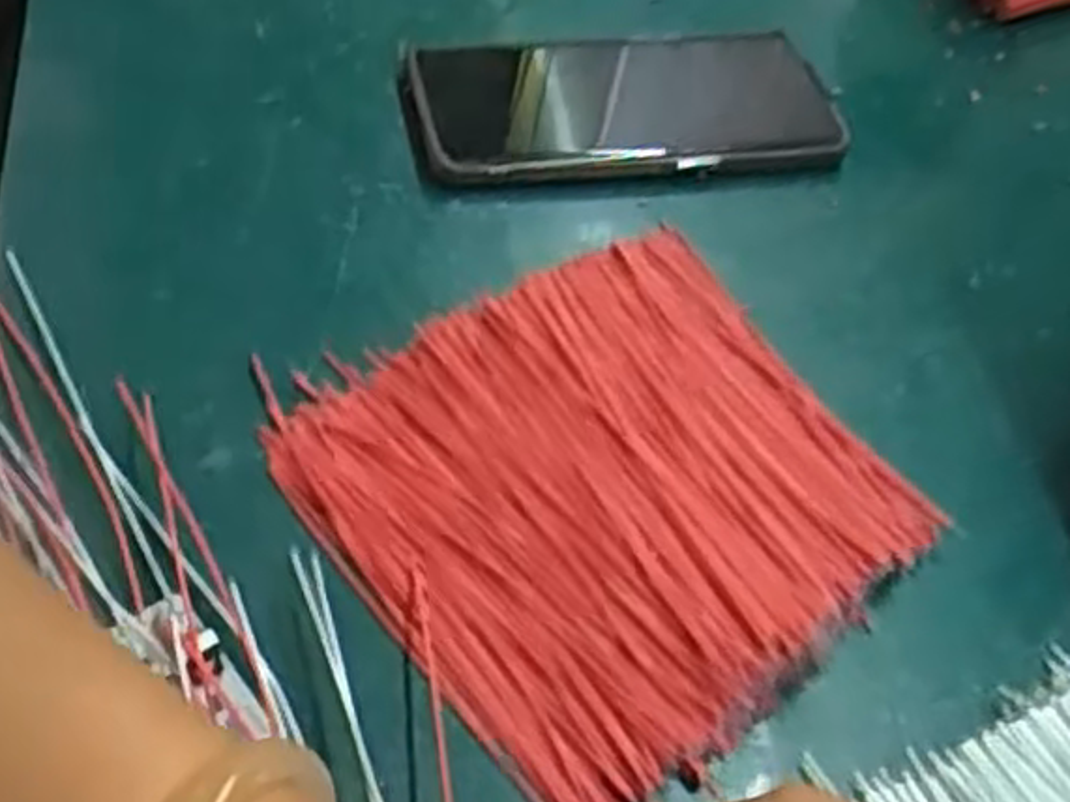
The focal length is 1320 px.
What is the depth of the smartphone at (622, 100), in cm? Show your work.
Edge pixels: (407, 120), (830, 98)
True span across the view ≈ 16.5 cm
Span in pixels = √((830 − 407)² + (120 − 98)²) = 424 px
Distance = focal length × true span / span in pixels = 1320 × 16.5 / 424 = 51.4 cm
